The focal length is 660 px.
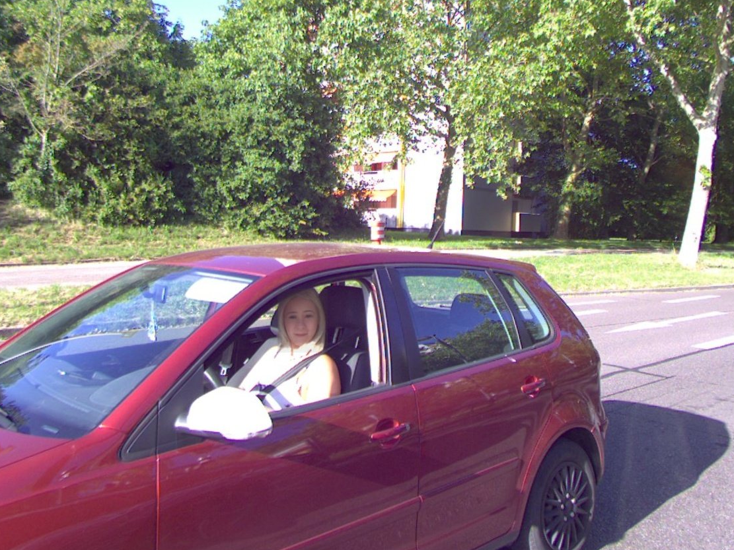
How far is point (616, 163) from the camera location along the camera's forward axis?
4176 centimetres

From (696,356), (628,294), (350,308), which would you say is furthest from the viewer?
(628,294)

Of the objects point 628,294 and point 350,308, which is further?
point 628,294

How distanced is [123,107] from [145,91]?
3.66m

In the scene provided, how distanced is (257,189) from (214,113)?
296 cm

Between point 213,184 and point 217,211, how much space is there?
909mm

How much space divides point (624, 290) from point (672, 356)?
30.6 feet

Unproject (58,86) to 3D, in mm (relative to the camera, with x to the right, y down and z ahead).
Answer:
(-8720, -5098, 17646)

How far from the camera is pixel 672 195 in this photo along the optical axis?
42048 mm

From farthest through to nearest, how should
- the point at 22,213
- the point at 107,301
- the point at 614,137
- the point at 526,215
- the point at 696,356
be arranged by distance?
1. the point at 526,215
2. the point at 614,137
3. the point at 22,213
4. the point at 696,356
5. the point at 107,301

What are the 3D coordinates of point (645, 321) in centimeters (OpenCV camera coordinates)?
(488, 76, 1201)

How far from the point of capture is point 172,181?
70.4ft

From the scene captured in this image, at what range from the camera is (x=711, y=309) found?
14.0 meters

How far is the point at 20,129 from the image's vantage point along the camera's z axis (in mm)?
19383

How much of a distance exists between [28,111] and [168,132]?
14.7ft

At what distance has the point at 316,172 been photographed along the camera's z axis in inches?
930

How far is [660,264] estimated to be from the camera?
22.0 meters

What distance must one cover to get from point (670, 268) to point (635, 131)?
75.6 ft

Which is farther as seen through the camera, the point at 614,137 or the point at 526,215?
the point at 526,215

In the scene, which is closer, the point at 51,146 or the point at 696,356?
the point at 696,356

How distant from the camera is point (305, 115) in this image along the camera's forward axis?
23444 millimetres

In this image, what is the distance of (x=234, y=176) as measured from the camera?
70.0 ft

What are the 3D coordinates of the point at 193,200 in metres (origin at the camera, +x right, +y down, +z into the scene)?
(-5.83, -2.39, 21.41)
